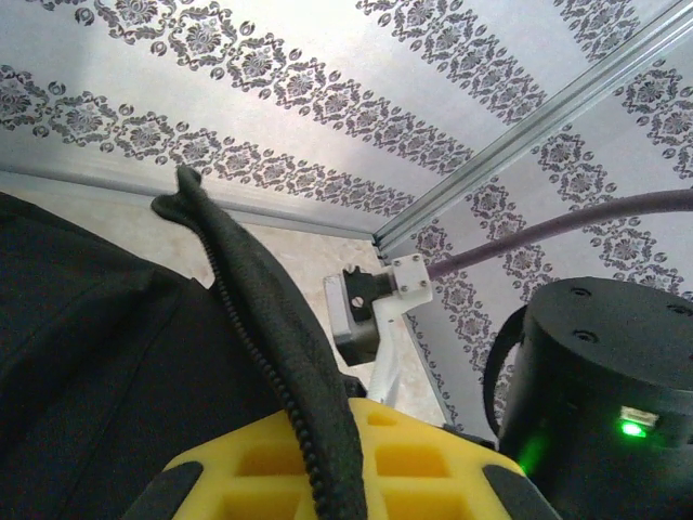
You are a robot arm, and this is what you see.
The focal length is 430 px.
Prompt: Going by depth from the camera, is the spot at column 681, row 174 the nearer one relative to the spot at column 587, row 468?
Response: no

Prompt: between the spot at column 563, row 89 and the spot at column 587, row 293 which is further from camera
Response: spot at column 563, row 89

Prompt: Compute the depth of the spot at column 321, row 282 in camera coordinates. Answer in m.
Response: 0.648

Prompt: What's the z-distance of the spot at column 668, row 46 from the camera in m?
Response: 0.578

